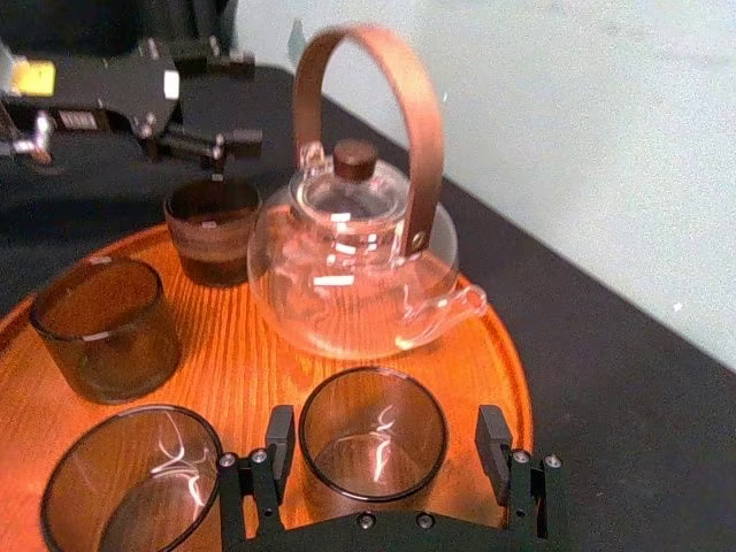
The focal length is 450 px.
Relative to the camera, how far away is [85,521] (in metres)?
0.191

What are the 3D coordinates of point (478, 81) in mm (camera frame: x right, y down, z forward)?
(103, -193, 431)

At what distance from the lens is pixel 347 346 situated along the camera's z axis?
279 millimetres

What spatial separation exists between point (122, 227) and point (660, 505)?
444 mm

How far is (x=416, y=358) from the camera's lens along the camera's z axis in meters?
0.305

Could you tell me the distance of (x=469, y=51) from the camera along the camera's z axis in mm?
429

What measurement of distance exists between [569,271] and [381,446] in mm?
240

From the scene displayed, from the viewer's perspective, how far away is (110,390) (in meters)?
0.256

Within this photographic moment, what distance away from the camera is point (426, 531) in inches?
4.75

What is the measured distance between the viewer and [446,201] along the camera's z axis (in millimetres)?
464

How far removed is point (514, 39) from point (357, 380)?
0.338m

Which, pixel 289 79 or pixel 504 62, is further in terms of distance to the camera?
pixel 289 79

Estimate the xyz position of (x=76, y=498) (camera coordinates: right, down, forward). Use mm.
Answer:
(-120, 88, 183)

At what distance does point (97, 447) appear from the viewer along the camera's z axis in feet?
0.617

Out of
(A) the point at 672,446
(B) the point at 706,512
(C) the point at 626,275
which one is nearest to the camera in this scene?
(B) the point at 706,512

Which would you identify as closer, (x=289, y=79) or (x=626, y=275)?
(x=626, y=275)

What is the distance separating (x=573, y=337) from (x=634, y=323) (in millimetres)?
55

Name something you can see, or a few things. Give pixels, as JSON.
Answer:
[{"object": "glass", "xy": [373, 443]}]
